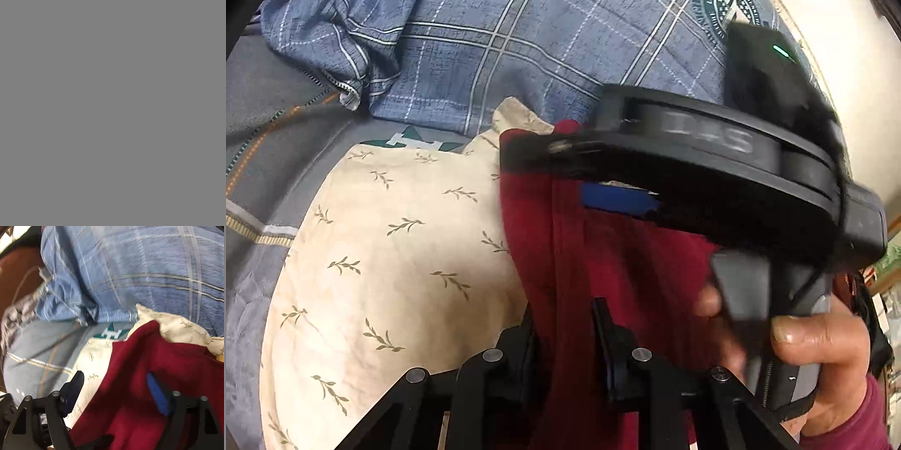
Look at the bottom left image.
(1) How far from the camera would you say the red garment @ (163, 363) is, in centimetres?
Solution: About 13.2 centimetres
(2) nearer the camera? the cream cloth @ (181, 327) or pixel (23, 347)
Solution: The cream cloth @ (181, 327)
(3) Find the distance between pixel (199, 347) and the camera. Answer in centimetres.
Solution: About 12.1 centimetres
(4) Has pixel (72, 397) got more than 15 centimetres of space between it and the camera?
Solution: Nope
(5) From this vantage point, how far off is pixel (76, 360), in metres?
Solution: About 0.260 metres
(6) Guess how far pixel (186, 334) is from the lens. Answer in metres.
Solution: About 0.145 metres
